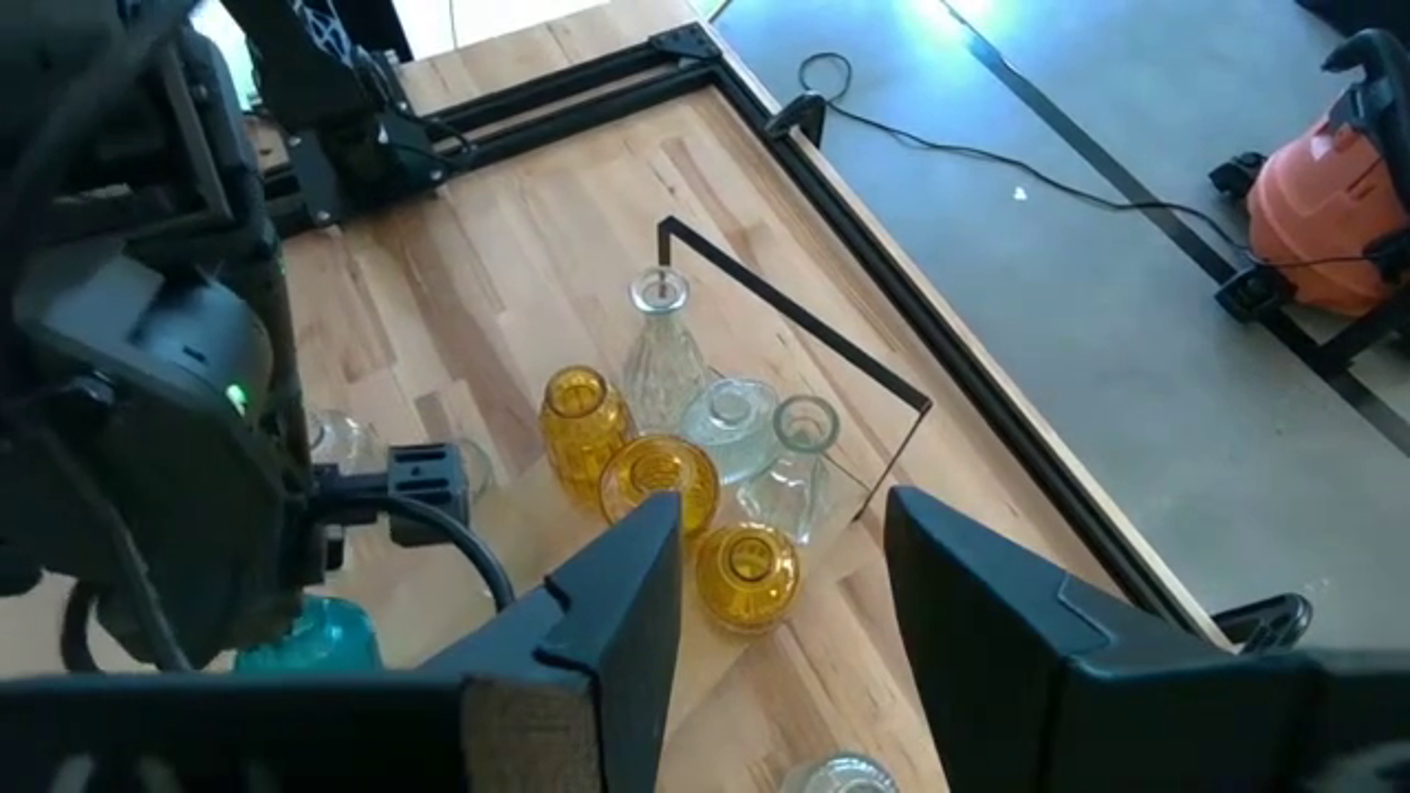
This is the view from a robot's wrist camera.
Q1. Distance of the blue vase at pixel column 331, row 642 from the lens, in metres? Round it.
A1. 0.35 m

Q2. Set the gripper width for the yellow vase at pixel column 745, row 560: how wide is it, in metres? Round it.
A2. 0.06 m

Q3. Tell me how wide the amber vase at pixel column 584, row 417 is. Measure in metres. Round it.
A3. 0.05 m

Q4. how far is the blue vase at pixel column 331, row 642 from the amber vase at pixel column 584, row 417 in real life
Measure in metres. Round it.
A4. 0.17 m

